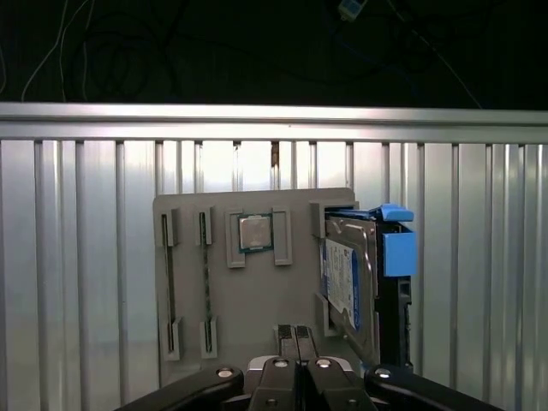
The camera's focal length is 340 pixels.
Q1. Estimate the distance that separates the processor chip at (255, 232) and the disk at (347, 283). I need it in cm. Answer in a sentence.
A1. It's about 11.2 centimeters.

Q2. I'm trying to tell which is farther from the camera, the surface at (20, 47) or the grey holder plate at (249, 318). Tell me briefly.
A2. The surface at (20, 47).

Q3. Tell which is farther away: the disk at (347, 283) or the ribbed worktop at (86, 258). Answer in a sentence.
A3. The ribbed worktop is farther.

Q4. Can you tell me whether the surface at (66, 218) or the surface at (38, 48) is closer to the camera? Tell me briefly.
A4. The surface at (66, 218), I think.

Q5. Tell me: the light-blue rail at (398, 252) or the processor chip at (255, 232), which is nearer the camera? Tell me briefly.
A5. the light-blue rail

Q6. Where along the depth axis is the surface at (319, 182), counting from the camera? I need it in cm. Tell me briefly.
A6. Close to 35.9 centimeters.

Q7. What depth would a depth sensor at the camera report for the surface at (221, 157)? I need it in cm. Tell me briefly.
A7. Approximately 35.1 centimeters.

